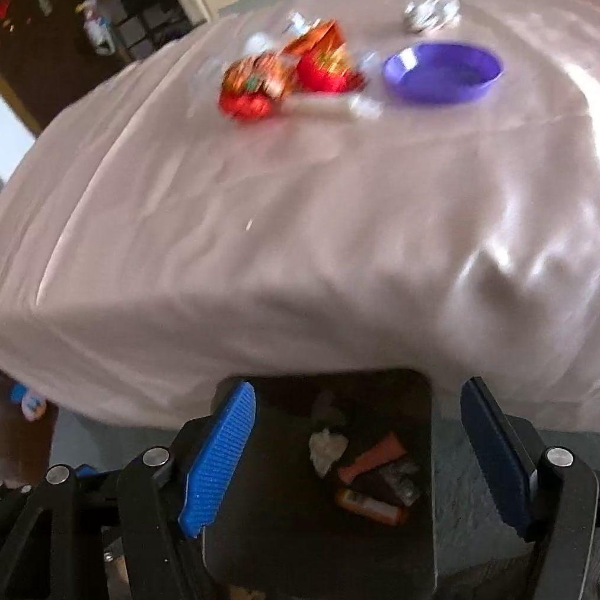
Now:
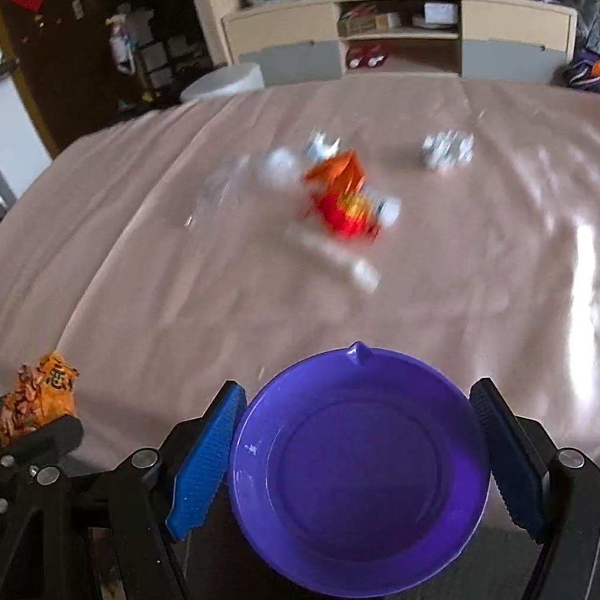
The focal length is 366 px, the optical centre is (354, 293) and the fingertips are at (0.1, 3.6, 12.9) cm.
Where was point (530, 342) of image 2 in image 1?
[558, 153]
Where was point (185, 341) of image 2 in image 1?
[169, 216]
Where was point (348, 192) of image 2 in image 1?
[331, 52]
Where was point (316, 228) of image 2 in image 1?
[302, 90]
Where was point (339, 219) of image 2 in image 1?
[325, 76]
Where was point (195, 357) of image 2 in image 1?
[180, 225]
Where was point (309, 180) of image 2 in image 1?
[290, 51]
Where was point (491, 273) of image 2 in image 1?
[499, 100]
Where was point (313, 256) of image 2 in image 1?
[300, 111]
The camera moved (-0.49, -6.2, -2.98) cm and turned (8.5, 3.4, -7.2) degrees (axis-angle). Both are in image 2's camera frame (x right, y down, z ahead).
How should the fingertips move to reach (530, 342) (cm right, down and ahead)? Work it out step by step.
Match in image 1: (558, 153)
Lens distortion: too large to triangulate
Depth ≈ 19.5 cm
Right of the camera ≈ 10.3 cm
Down from the camera ≈ 2.8 cm
From the fingertips = (right, down, depth) - fingertips = (10.3, 2.8, 19.5) - (0.1, 3.6, 12.9) = (10.2, -0.8, 6.6) cm
Between the fingers? no
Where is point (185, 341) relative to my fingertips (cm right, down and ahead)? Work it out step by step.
Match in image 1: (169, 216)
Lens distortion: too large to triangulate
Depth ≈ 22.4 cm
Right of the camera ≈ -11.3 cm
Down from the camera ≈ 3.2 cm
From the fingertips = (right, down, depth) - fingertips = (-11.3, 3.2, 22.4) - (0.1, 3.6, 12.9) = (-11.4, -0.4, 9.5) cm
Between the fingers? no
